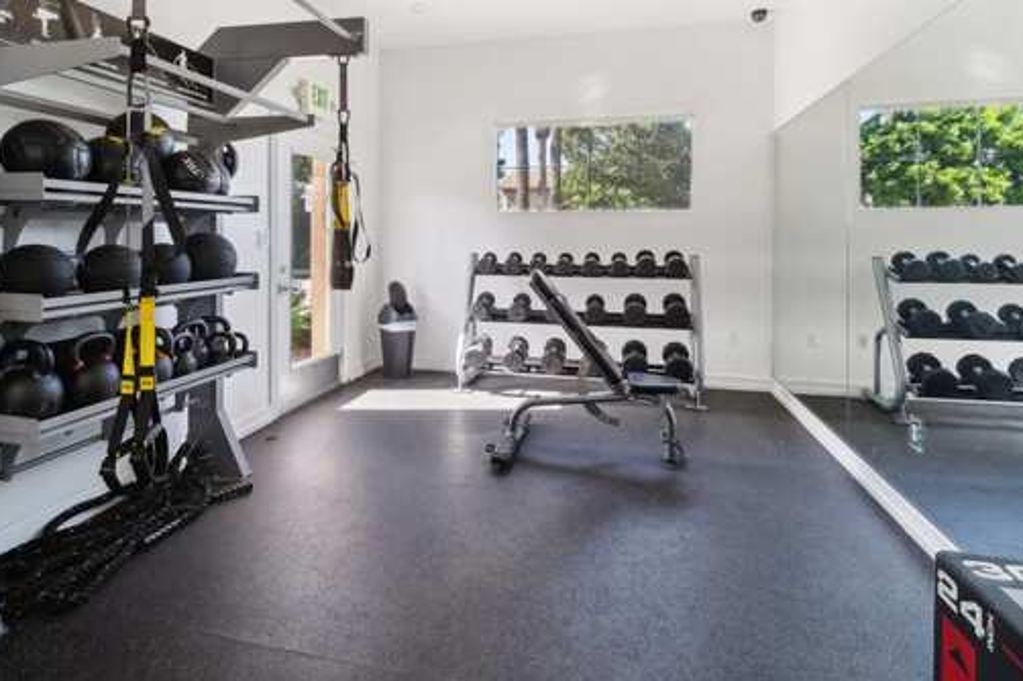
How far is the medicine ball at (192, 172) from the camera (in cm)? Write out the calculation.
Opposite edges: (165, 171), (221, 171)
True span ≈ 24.2 cm
Apparent span = 221 − 165 = 56 px
Focal length ≈ 600 px
Depth = focal length × true span ÷ apparent span = 600 × 24.2 ÷ 56 = 259.3 cm
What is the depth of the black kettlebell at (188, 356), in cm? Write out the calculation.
Opposite edges: (184, 331), (186, 374)
True span ≈ 18.7 cm
Apparent span = √((186 − 184)² + (374 − 331)²) = 43 px
Depth = focal length × true span ÷ apparent span = 600 × 18.7 ÷ 43 = 260.9 cm
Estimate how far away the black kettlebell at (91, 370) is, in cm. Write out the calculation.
Opposite edges: (94, 333), (94, 403)
True span ≈ 25.1 cm
Apparent span = 403 − 333 = 70 px
Depth = focal length × true span ÷ apparent span = 600 × 25.1 ÷ 70 = 215.1 cm
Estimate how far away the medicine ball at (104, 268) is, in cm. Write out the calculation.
Opposite edges: (77, 268), (139, 268)
True span ≈ 22.2 cm
Apparent span = 139 − 77 = 62 px
Depth = focal length × true span ÷ apparent span = 600 × 22.2 ÷ 62 = 214.8 cm
